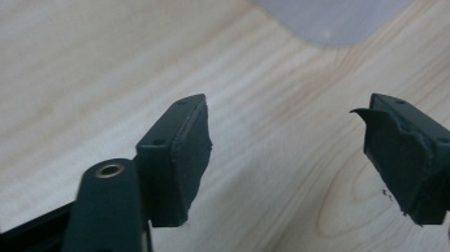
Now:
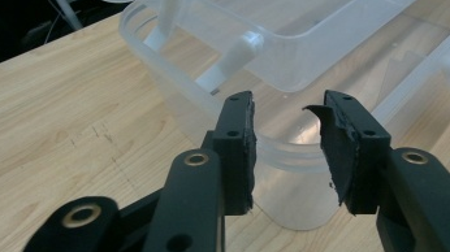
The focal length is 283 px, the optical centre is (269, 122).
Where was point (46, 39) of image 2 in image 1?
out of view
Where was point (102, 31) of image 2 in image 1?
out of view
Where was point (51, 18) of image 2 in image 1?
out of view
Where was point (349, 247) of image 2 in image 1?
[388, 66]
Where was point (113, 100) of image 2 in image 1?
out of view
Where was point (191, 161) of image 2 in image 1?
on the gripper
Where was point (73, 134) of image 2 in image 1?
out of view
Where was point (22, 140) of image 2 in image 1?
out of view
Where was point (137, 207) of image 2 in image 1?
on the gripper
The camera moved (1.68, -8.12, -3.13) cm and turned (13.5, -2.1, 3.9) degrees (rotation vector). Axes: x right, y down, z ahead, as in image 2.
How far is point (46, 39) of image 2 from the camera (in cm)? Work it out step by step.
In image 1: out of view, so can't triangulate
Depth by eye: about 154.9 cm
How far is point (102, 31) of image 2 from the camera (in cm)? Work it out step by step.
In image 1: out of view, so can't triangulate
Depth by eye: about 38.5 cm
